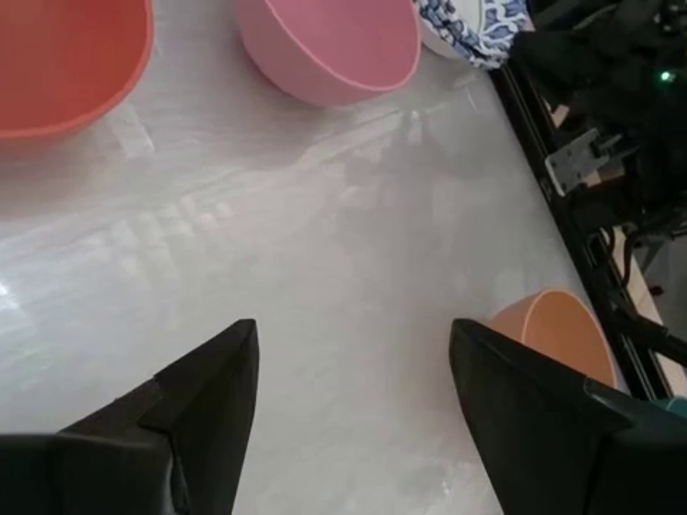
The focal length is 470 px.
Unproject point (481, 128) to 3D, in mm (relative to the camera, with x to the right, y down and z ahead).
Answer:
(164, -155, 569)

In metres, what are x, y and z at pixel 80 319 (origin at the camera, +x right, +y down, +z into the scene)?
(-0.137, 0.033, 0.232)

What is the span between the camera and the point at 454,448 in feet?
1.29

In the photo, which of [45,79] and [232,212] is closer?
[45,79]

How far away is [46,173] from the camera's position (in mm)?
238

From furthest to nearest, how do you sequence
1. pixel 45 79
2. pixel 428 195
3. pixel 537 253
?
pixel 537 253, pixel 428 195, pixel 45 79

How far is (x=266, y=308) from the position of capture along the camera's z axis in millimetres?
309

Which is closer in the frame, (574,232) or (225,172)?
(225,172)

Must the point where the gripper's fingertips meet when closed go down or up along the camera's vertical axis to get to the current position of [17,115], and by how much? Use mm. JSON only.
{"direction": "up", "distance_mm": 95}

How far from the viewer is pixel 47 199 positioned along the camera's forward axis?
235 millimetres

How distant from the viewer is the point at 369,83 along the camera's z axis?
369 millimetres

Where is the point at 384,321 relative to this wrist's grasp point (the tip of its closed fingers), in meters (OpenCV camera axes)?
(0.030, 0.032, 0.268)

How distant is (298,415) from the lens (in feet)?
0.99

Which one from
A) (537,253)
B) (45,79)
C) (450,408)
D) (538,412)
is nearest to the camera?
(538,412)

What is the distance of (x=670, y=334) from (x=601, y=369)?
9.51 inches

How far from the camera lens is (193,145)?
0.993ft

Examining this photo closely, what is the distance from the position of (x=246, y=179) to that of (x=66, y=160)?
11.6cm

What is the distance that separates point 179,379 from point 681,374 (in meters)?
0.80

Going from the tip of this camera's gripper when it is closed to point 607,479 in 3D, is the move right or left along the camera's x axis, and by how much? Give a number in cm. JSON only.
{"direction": "right", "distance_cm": 3.1}

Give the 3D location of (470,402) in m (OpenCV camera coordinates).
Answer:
(0.026, 0.030, 0.097)

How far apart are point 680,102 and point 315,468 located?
401 mm

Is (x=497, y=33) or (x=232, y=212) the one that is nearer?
(x=232, y=212)

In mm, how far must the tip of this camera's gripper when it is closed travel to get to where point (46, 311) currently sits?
190

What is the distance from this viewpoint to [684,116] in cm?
39.3

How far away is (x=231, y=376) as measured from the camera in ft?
0.26

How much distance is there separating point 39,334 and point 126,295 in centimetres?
4.7

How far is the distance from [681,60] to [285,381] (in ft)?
1.30
